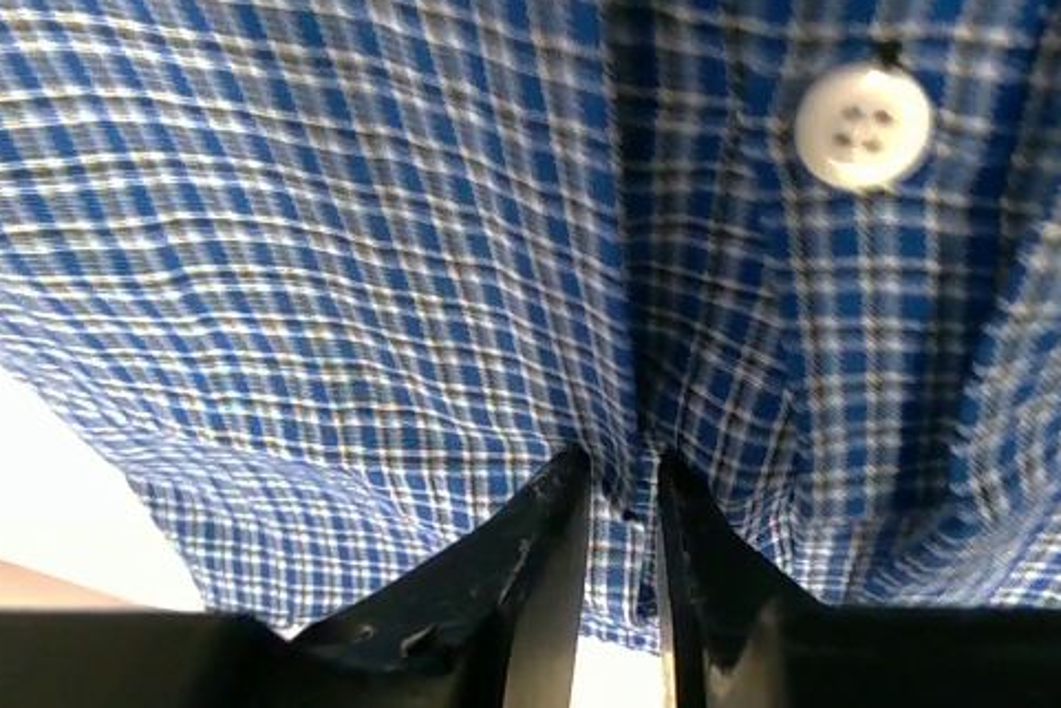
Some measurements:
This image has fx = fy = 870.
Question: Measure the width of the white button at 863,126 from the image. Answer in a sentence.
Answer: The width across the white button at 863,126 works out to 0.5 inches.

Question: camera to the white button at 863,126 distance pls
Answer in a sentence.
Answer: As far as I can tell, the white button at 863,126 is 3.4 inches from the camera.

